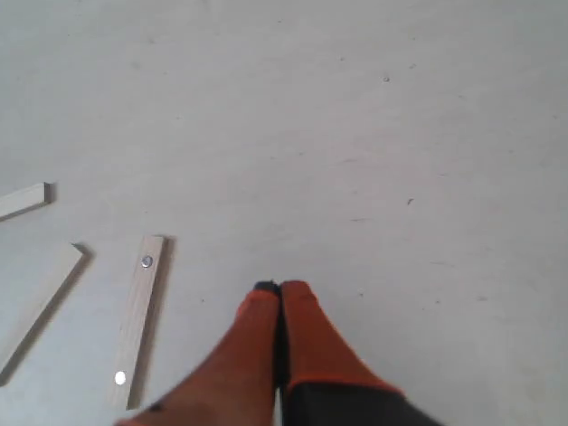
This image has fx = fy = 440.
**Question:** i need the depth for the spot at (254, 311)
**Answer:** About 3.9 in.

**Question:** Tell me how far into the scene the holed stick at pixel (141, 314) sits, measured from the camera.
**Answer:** About 12.3 in.

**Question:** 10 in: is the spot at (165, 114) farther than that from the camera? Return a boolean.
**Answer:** True

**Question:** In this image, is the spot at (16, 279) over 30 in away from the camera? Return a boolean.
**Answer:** False

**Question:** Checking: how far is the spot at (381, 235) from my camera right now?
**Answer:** About 11.2 in.

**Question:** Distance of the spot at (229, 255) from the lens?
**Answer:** About 12.1 in.

